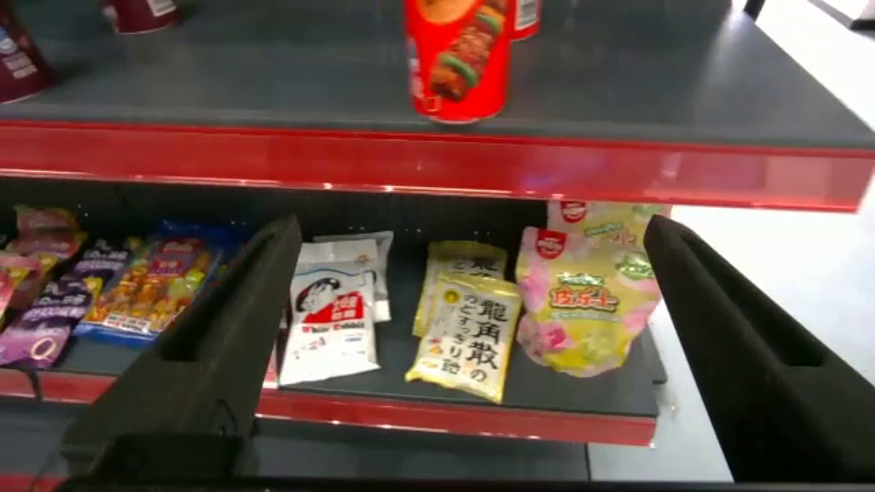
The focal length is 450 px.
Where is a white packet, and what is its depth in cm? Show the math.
Location: (330, 347)
Endpoints: (325, 243), (328, 377)
Apparent size = sqrt((328 - 325)**2 + (377 - 243)**2) = 134 px
True size ~ 20.9 cm
Distance = focal length * true size / apparent size = 450 * 20.9 / 134 = 70.2 cm
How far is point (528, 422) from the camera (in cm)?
60.8
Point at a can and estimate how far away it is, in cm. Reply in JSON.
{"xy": [460, 29], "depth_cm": 25.7}
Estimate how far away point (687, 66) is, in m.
0.360
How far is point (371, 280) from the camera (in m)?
0.689
